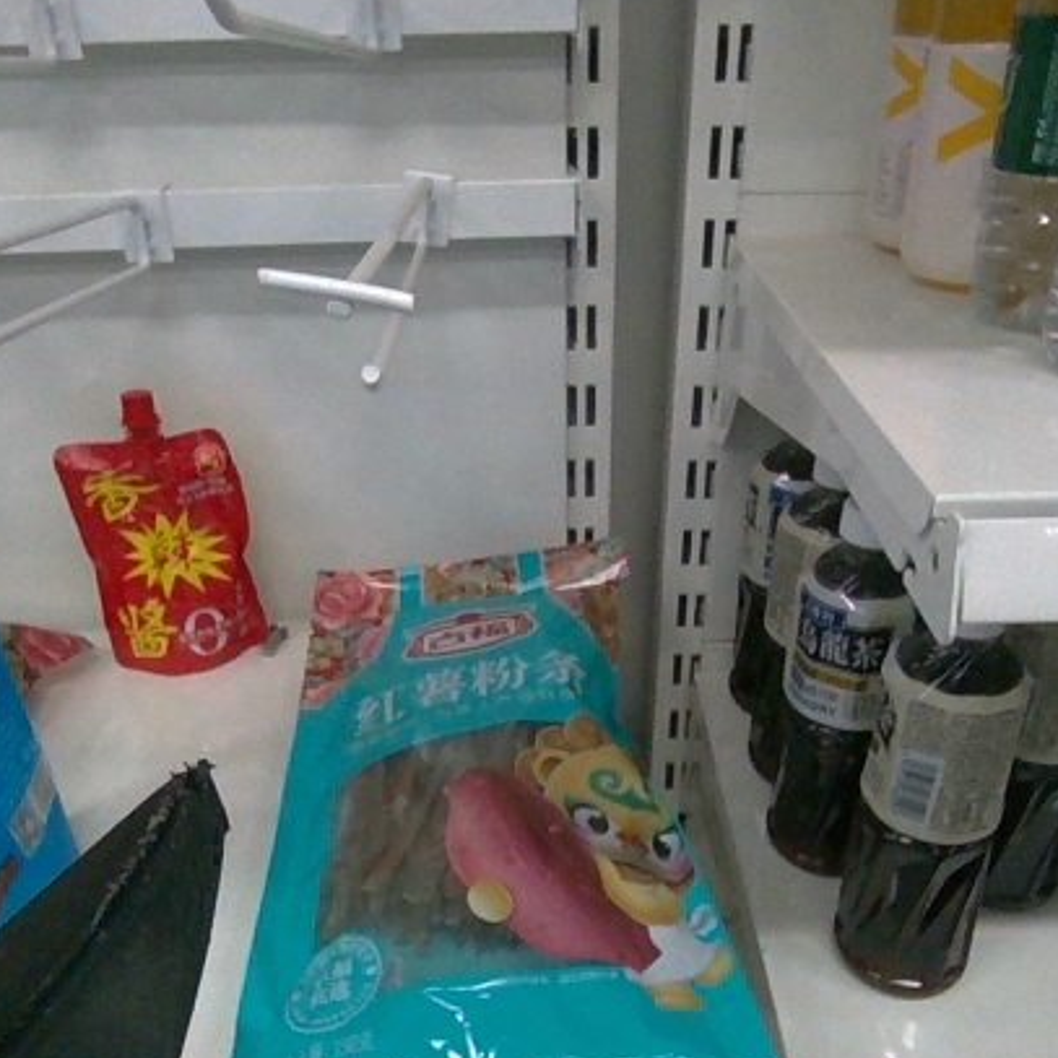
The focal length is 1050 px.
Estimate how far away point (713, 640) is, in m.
0.737
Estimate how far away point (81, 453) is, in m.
0.580
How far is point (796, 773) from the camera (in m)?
0.551
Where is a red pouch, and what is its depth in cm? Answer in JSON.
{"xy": [159, 513], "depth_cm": 60.4}
